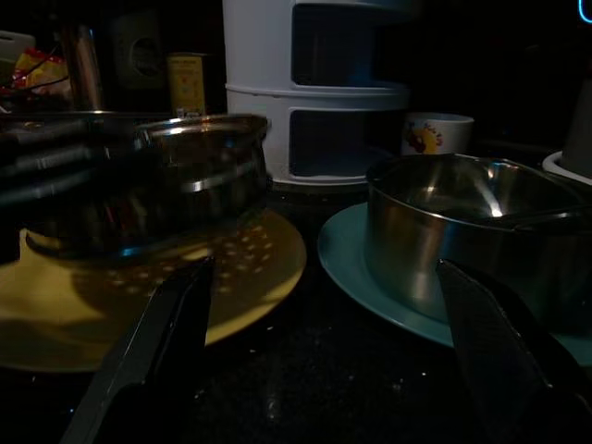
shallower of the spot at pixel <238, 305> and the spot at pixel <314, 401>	The spot at pixel <314, 401>
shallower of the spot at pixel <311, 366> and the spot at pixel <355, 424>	The spot at pixel <355, 424>
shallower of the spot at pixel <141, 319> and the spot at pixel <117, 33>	The spot at pixel <141, 319>
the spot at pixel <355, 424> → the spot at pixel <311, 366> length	1.5 inches
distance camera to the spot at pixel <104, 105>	25.3 inches
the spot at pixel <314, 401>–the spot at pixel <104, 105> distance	25.3 inches
